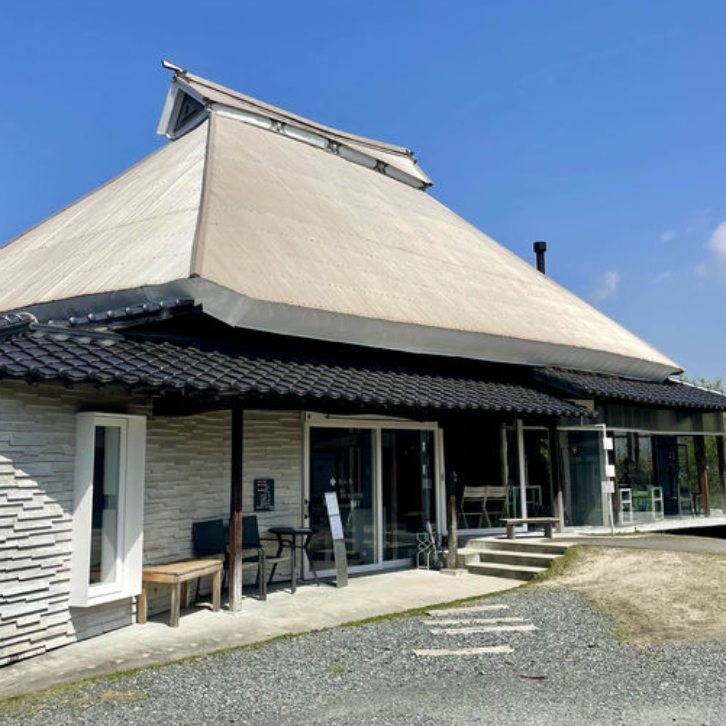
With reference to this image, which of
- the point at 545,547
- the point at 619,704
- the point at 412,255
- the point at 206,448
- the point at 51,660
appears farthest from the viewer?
the point at 412,255

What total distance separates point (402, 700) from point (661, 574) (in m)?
5.49

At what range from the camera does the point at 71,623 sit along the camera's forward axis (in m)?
7.42

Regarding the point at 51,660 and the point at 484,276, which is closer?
the point at 51,660

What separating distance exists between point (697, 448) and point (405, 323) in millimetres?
9963

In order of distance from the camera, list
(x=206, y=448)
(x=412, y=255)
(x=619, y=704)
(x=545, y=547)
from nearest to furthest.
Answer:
(x=619, y=704) < (x=206, y=448) < (x=545, y=547) < (x=412, y=255)

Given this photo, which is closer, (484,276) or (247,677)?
(247,677)

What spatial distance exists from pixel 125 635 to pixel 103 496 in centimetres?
141

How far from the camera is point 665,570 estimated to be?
400 inches

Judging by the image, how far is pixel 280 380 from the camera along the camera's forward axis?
9035 mm

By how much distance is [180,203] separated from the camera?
37.9ft

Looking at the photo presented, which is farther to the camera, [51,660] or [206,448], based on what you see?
[206,448]

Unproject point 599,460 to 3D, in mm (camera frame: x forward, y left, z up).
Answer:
(14544, -4419, -1807)

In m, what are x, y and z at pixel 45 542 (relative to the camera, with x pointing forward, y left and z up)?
(7.19, 3.04, -1.71)

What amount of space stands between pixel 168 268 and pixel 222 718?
5.83 meters

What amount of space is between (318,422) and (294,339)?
1257 millimetres

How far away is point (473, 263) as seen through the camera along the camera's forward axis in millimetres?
15964

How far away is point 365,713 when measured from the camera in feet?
17.9

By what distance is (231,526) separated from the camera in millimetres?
8755

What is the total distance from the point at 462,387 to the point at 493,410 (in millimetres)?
923

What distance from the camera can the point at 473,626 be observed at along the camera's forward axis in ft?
26.4

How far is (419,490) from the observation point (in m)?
12.4

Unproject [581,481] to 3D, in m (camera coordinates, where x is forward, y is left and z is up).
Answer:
(14.59, -4.10, -2.22)
